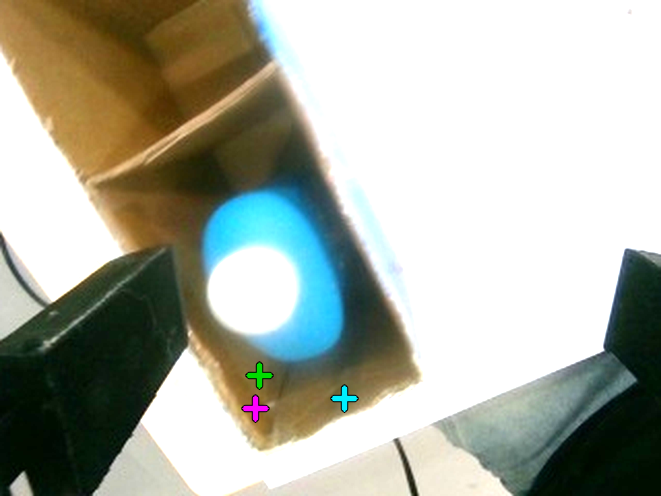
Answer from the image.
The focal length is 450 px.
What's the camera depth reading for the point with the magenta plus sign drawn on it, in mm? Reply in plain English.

The range from the camera to the point with the magenta plus sign drawn on it is 229 mm.

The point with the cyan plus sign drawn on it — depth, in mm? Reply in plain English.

Relative to the camera, the point with the cyan plus sign drawn on it sits at a depth of 230 mm.

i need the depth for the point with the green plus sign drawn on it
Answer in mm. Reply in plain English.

Measured from the camera, the point with the green plus sign drawn on it is 250 mm away.

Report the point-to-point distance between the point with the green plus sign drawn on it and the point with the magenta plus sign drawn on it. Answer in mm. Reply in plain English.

The actual distance between the point with the green plus sign drawn on it and the point with the magenta plus sign drawn on it is close to 23 mm.

